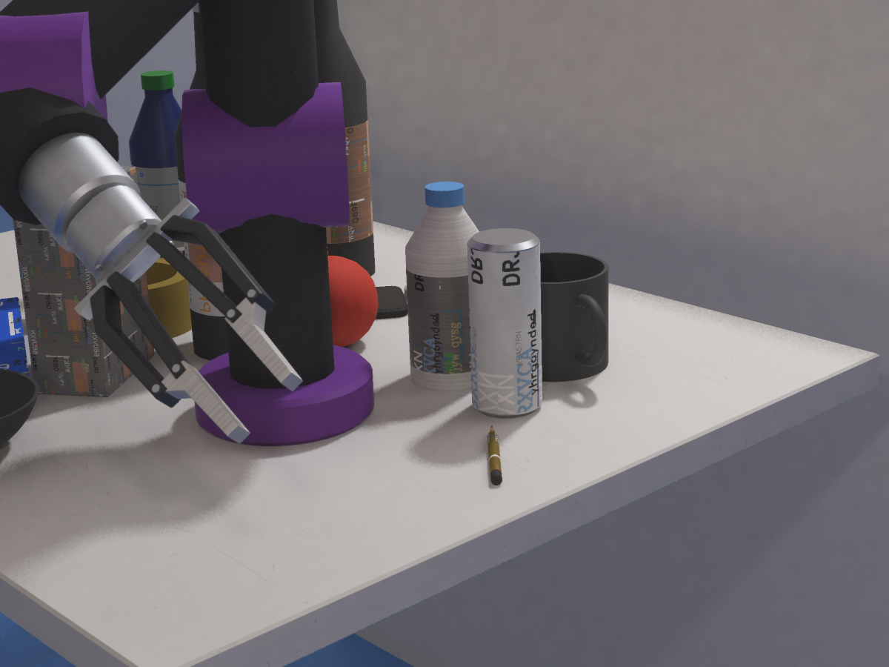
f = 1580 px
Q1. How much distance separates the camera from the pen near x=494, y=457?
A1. About 108cm.

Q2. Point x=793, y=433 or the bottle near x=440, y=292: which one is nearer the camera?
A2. Should be the bottle near x=440, y=292.

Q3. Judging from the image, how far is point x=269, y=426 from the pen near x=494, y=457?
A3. About 17cm, straight-line.

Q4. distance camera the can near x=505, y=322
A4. The camera is 114cm from the can near x=505, y=322.

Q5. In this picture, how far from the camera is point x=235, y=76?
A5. The depth is 107cm.

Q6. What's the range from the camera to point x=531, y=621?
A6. Roughly 191cm.

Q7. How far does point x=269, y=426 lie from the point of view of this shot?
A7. About 113cm.

